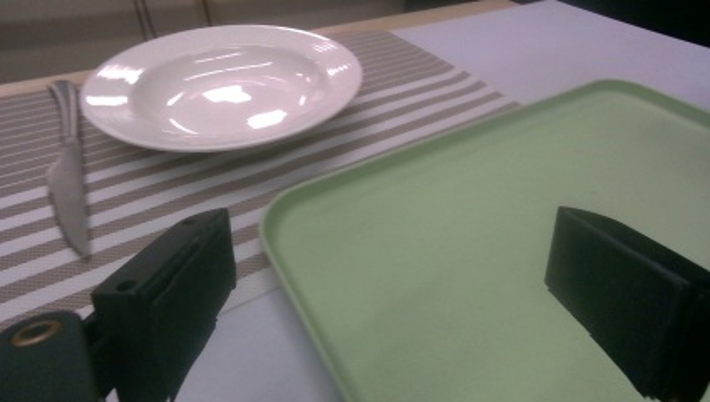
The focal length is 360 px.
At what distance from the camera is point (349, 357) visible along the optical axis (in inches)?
6.46

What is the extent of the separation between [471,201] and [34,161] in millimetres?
308

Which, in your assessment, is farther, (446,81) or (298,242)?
(446,81)

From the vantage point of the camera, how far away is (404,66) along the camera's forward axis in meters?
0.384

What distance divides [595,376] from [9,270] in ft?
0.972

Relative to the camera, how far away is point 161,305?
0.063 meters

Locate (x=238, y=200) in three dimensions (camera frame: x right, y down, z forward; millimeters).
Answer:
(-75, -1, 235)

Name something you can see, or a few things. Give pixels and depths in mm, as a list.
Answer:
- tray [469,220]: 227 mm

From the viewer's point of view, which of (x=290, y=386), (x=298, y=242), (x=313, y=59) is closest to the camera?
(x=290, y=386)

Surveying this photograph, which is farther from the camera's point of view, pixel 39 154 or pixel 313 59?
pixel 313 59

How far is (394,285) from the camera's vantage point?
0.628ft

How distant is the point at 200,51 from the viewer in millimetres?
339

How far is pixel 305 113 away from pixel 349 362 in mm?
185

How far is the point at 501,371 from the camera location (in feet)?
0.533

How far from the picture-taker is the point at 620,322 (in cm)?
7.3

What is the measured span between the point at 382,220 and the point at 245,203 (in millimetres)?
89

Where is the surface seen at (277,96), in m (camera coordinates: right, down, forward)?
(-0.069, -0.092, 0.319)

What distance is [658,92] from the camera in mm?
333
